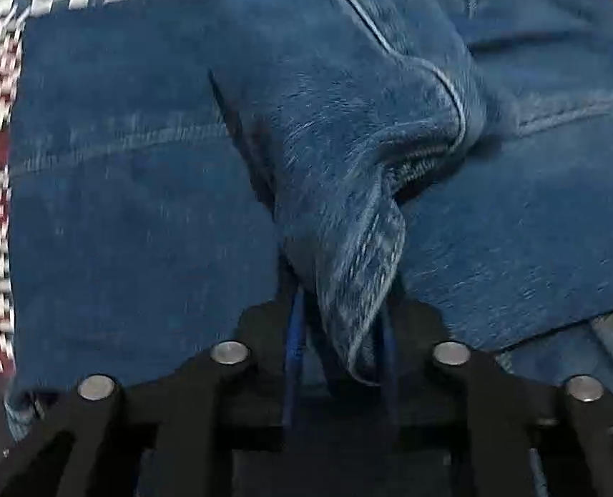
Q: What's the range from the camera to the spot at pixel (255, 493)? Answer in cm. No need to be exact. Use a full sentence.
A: Looking through the camera, the spot at pixel (255, 493) is about 12 centimeters away.
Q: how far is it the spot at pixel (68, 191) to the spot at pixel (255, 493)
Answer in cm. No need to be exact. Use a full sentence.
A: A string stretched from the spot at pixel (68, 191) to the spot at pixel (255, 493) would measure 13 centimeters.
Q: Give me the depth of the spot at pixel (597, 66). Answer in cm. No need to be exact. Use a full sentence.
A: The spot at pixel (597, 66) is at a depth of 18 centimeters.
